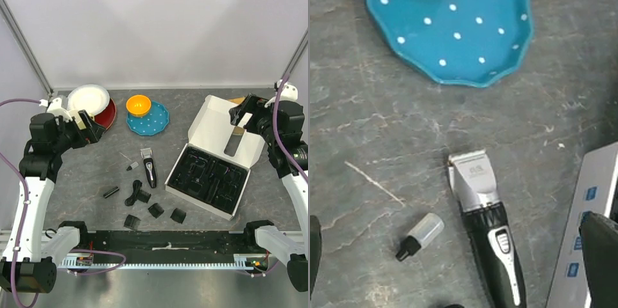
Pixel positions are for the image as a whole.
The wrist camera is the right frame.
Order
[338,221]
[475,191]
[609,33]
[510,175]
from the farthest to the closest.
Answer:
[609,33], [510,175], [475,191], [338,221]

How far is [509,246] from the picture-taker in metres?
0.43

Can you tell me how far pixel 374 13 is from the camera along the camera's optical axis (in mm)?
432

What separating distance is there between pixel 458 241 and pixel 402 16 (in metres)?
0.23

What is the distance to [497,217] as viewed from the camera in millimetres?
426

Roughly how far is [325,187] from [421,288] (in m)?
0.13

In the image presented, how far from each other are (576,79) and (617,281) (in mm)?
485

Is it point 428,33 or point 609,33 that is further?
point 609,33

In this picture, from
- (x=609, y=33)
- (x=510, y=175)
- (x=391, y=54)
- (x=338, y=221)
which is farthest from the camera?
(x=609, y=33)

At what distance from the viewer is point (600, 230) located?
0.13 meters

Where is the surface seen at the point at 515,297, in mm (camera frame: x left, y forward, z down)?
(-48, 424, 136)

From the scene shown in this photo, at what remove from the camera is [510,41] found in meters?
0.52

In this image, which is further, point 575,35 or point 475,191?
point 575,35

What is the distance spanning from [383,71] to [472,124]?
0.11m

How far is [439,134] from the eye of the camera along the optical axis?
464mm

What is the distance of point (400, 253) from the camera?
0.41 metres

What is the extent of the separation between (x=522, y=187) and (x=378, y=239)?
0.17 m

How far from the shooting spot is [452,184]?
448mm

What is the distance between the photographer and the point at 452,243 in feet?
1.46

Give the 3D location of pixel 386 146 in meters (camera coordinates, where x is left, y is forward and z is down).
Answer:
(0.075, 0.434, -0.007)

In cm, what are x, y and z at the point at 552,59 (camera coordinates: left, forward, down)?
(-10.8, 56.2, -11.5)

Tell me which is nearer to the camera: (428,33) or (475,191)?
(475,191)
